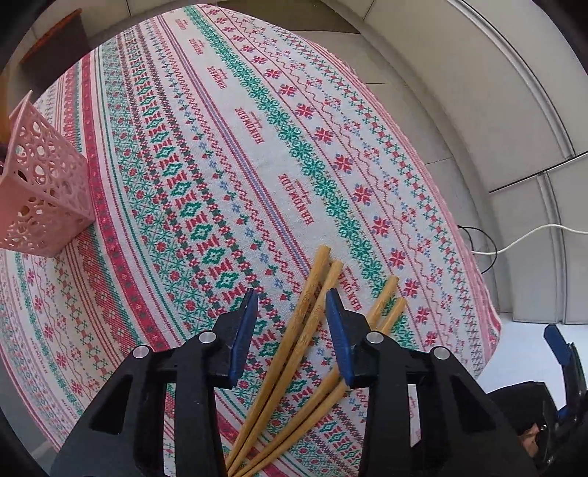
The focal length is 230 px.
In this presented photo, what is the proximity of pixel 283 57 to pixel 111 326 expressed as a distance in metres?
0.292

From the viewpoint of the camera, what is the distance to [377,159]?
0.178 m

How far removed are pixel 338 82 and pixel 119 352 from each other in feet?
1.010

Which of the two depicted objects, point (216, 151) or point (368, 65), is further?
point (368, 65)

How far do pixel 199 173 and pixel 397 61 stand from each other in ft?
2.671

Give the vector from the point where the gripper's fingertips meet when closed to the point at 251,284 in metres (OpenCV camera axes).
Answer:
(-0.028, -0.006, 0.013)

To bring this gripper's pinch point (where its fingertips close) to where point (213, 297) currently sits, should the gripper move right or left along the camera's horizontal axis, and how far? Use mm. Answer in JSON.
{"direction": "left", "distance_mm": 52}

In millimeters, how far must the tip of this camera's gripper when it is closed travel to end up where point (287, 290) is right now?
18

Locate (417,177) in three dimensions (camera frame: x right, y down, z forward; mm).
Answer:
(115, -59, 183)

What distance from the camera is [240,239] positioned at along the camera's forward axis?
14.7 cm

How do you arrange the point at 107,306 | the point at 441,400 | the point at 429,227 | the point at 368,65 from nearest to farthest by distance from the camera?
1. the point at 441,400
2. the point at 107,306
3. the point at 429,227
4. the point at 368,65

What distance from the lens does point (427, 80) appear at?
18.55 inches

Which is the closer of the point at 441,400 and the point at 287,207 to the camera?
the point at 441,400

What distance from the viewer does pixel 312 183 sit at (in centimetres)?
16.3

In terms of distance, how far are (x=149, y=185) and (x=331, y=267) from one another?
5.75 inches

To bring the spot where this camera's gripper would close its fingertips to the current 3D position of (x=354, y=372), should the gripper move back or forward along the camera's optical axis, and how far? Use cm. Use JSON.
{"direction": "back", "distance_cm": 6.6}

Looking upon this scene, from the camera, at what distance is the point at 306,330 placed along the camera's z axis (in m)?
0.143

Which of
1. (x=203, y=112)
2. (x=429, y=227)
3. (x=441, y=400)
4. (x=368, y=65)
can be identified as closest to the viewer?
(x=441, y=400)

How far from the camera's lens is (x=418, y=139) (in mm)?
536

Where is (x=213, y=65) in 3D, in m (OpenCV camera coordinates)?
(-0.080, -0.174, 0.164)

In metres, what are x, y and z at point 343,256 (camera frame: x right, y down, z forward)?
(0.035, 0.012, 0.159)

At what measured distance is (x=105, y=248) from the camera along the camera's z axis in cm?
12.6

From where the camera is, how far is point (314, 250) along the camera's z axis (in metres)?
0.155

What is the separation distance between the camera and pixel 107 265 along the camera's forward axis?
0.125 m

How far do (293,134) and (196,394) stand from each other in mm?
175

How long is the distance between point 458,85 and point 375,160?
55.8 cm
